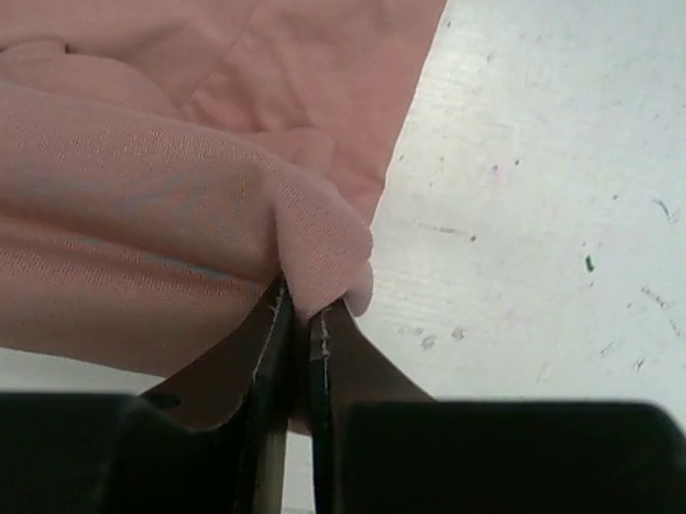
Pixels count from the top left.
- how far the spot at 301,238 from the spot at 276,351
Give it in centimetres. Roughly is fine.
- 3 centimeters
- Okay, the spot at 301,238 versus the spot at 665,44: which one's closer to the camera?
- the spot at 301,238
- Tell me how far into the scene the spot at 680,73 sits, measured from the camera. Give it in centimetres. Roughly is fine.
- 28 centimeters
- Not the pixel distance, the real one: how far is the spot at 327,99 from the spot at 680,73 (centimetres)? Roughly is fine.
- 17 centimeters
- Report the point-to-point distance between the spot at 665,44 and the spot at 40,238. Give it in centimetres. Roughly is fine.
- 28 centimeters
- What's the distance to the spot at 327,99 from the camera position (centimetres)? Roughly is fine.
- 25 centimeters
